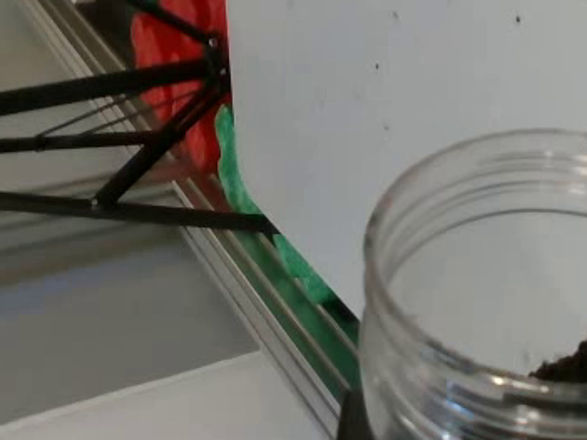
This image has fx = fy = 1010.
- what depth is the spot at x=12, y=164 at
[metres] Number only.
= 1.248
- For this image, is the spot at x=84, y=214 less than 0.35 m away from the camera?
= no
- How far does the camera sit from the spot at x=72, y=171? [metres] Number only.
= 1.203
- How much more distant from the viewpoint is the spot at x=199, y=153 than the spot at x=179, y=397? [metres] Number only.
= 0.189
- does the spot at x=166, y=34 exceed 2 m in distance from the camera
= no
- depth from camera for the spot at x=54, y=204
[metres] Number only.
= 0.838
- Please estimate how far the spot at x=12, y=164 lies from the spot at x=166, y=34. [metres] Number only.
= 0.254
